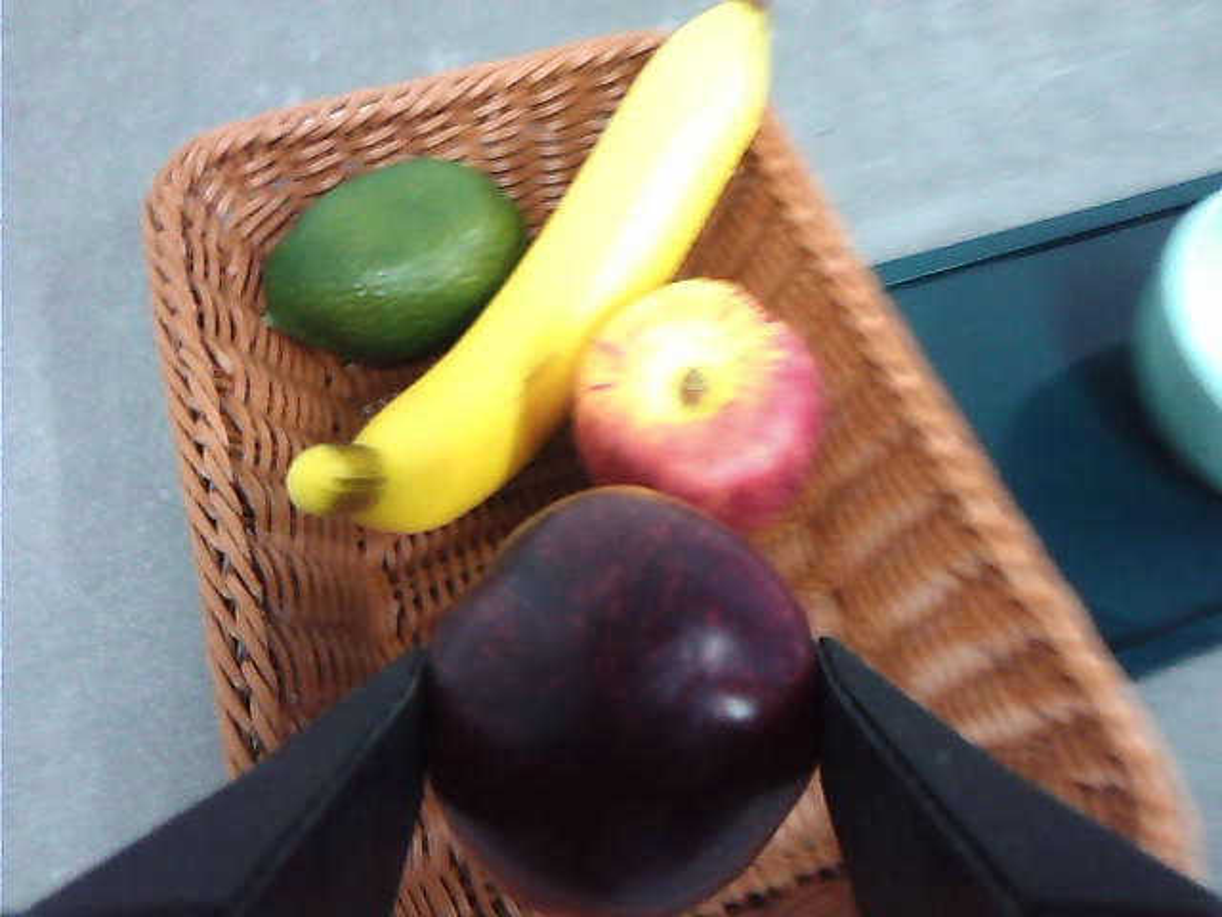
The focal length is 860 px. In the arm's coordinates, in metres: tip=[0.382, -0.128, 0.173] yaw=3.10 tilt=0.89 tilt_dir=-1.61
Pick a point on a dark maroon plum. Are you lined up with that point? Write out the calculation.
Dark maroon plum: at (621, 679)
Where the gripper would land if it went straight down: (632, 668)
Error right in the image ≈ -0.002 m
Error up in the image ≈ -0.009 m
Image right, in the arm's axes = (cos(yaw), sin(yaw)) = (cos(3.10), sin(3.10)) = (-0.999, 0.042)
Image up, in the arm's axes = (-sin(yaw), cos(yaw)) = (-0.042, -0.999)
Move = error right × image right + error up × image up = -0.002 × (-0.999, 0.042) + (-0.009) × (-0.042, -0.999) = (0.002, 0.009) m
Goal = tip + move = (0.382, -0.128) + (0.002, 0.009) = (0.384, -0.119) m
Length of the move = √(0.002² + 0.009²) = 0.009 m
Lined up (within 0.02 m)? 0.009 < 0.02, so yes
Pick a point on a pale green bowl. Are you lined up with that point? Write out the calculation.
Pale green bowl: at (1177, 333)
Where the gripper would land if it went straight down: (632, 668)
Error right in the image ≈ 0.164 m
Error up in the image ≈ 0.129 m
Image right, in the arm's axes = (cos(yaw), sin(yaw)) = (cos(3.10), sin(3.10)) = (-0.999, 0.042)
Image up, in the arm's axes = (-sin(yaw), cos(yaw)) = (-0.042, -0.999)
Move = error right × image right + error up × image up = 0.164 × (-0.999, 0.042) + 0.129 × (-0.042, -0.999) = (-0.169, -0.122) m
Goal = tip + move = (0.382, -0.128) + (-0.169, -0.122) = (0.213, -0.250) m
Length of the move = √((-0.169)² + (-0.122)²) = 0.208 m
Lined up (within 0.02 m)? 0.208 ≥ 0.02, so no
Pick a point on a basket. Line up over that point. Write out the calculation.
Basket: at (905, 553)
Where the gripper would land if it went straight down: (632, 668)
Error right in the image ≈ 0.074 m
Error up in the image ≈ 0.062 m
Image right, in the arm's axes = (cos(yaw), sin(yaw)) = (cos(3.10), sin(3.10)) = (-0.999, 0.042)
Image up, in the arm's axes = (-sin(yaw), cos(yaw)) = (-0.042, -0.999)
Move = error right × image right + error up × image up = 0.074 × (-0.999, 0.042) + 0.062 × (-0.042, -0.999) = (-0.077, -0.059) m
Goal = tip + move = (0.382, -0.128) + (-0.077, -0.059) = (0.305, -0.187) m
Length of the move = √((-0.077)² + (-0.059)²) = 0.097 m
Lined up already (within 0.02 m)? 0.097 ≥ 0.02, so no
